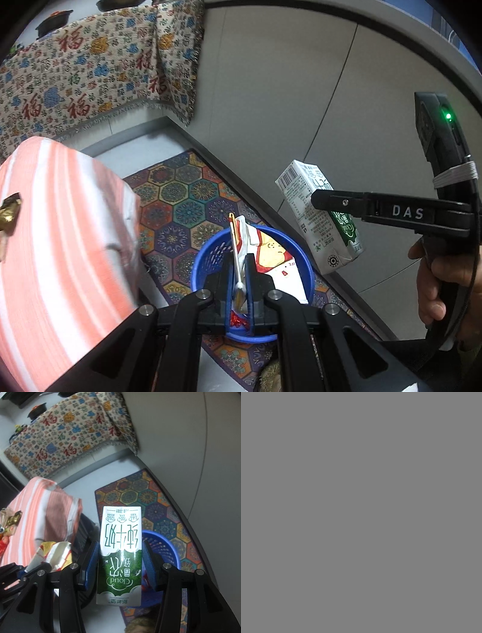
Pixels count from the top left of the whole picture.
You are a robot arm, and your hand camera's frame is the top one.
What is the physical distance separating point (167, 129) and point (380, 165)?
115.2 centimetres

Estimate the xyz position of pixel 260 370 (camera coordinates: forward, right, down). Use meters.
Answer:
(0.389, 0.061, 0.458)

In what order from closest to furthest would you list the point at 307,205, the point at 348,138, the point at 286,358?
the point at 286,358 < the point at 307,205 < the point at 348,138

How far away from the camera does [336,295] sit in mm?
569

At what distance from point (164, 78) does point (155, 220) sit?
0.690 m

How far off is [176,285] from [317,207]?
51.5 cm

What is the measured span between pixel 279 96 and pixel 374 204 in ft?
1.444

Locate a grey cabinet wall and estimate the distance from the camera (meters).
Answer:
(301, 106), 0.376 meters

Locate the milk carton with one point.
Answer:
(313, 211)

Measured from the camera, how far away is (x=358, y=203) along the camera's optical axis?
90 mm

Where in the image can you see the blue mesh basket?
[208,259]

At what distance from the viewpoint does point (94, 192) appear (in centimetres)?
15.0

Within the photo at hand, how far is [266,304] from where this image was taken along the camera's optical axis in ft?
0.242

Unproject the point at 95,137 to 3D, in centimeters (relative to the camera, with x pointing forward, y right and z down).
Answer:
(74.0, -78.3, -39.8)

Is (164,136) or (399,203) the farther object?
(164,136)

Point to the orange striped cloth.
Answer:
[54, 241]

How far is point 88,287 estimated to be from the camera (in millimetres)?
94

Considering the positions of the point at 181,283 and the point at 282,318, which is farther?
the point at 181,283

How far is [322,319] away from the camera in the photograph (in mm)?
62

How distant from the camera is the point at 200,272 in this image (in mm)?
347

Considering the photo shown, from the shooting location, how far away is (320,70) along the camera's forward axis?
289 mm
